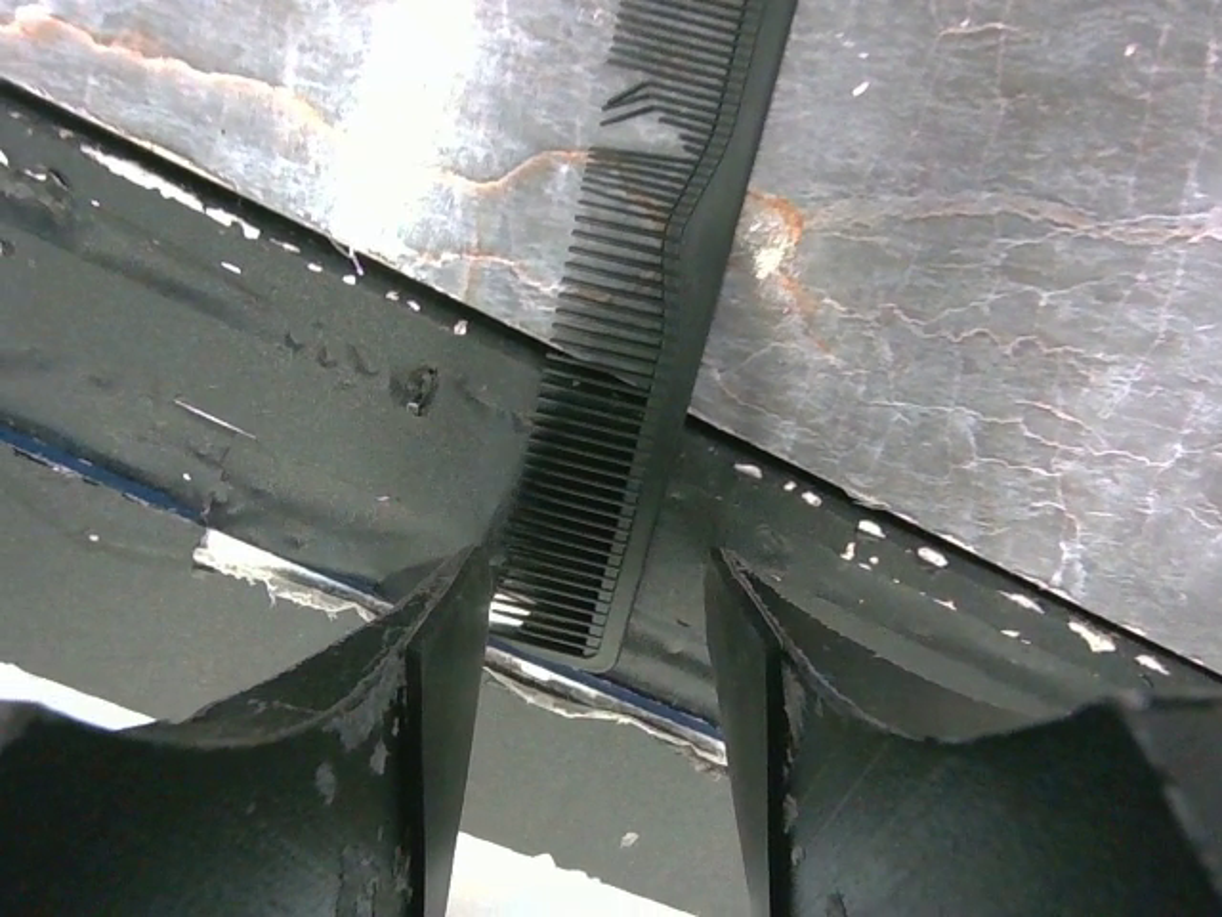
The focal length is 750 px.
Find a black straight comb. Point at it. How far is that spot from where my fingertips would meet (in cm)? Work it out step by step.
Where the fingertips would meet: at (597, 564), depth ≈ 14.9 cm
Black straight comb: at (655, 220), depth ≈ 13.2 cm
Ahead = object depth - fingertip depth = 13.2 - 14.9 = -1.7 cm
Right of the fingertips ≈ 1.0 cm
Down from the fingertips ≈ -6.3 cm
Distance = sqrt(ahead^2 + right^2 + down^2) = sqrt((-1.7)^2 + 1.0^2 + (-6.3)^2) = 6.6 cm
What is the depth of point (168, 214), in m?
0.132
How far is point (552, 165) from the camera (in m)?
0.129
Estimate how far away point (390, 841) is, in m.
0.080
